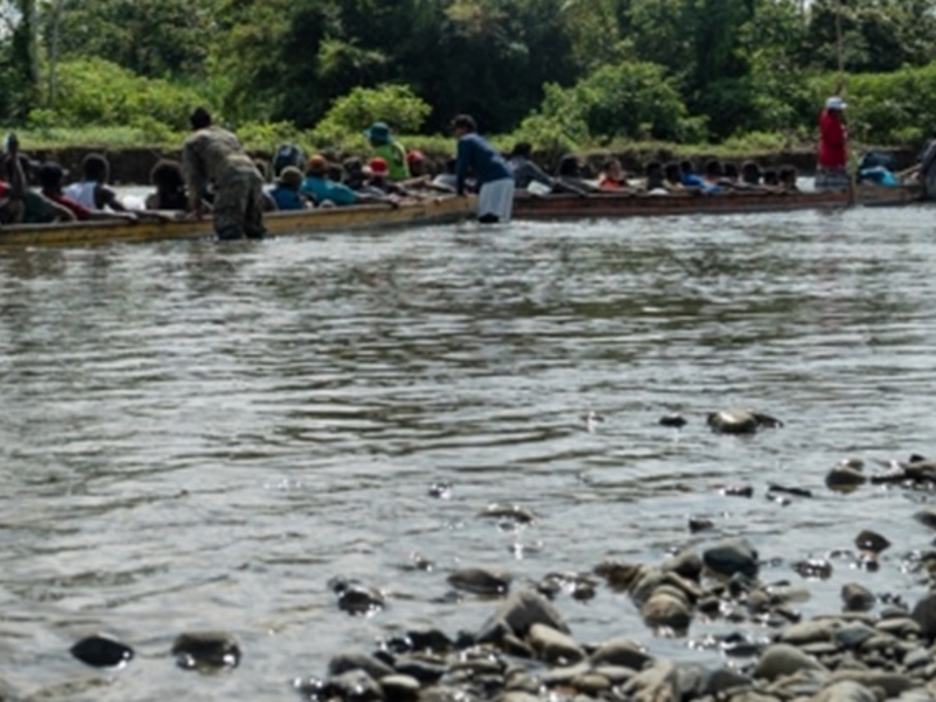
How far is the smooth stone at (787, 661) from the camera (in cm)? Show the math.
Opposite edges: (753, 674), (820, 662)
Physical span ≈ 15.8 cm
Span in the image = sqrt((820 - 753)^2 + (674 - 662)^2) = 68 px
Focal length ≈ 1860 px
Distance = focal length * physical span / span in the image = 1860 * 15.8 / 68 = 432.2 cm
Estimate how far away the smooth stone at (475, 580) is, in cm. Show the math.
Opposite edges: (447, 574), (509, 588)
Physical span ≈ 17.9 cm
Span in the image = sqrt((509 - 447)^2 + (588 - 574)^2) = 64 px
Distance = focal length * physical span / span in the image = 1860 * 17.9 / 64 = 520.2 cm
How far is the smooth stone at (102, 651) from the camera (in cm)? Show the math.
Opposite edges: (72, 644), (132, 659)
Physical span ≈ 15.2 cm
Span in the image = sqrt((132 - 72)^2 + (659 - 644)^2) = 62 px
Distance = focal length * physical span / span in the image = 1860 * 15.2 / 62 = 456.0 cm
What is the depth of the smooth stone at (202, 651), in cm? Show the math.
Opposite edges: (171, 650), (241, 650)
Physical span ≈ 17.5 cm
Span in the image = 241 - 171 = 70 px
Distance = focal length * physical span / span in the image = 1860 * 17.5 / 70 = 465.0 cm
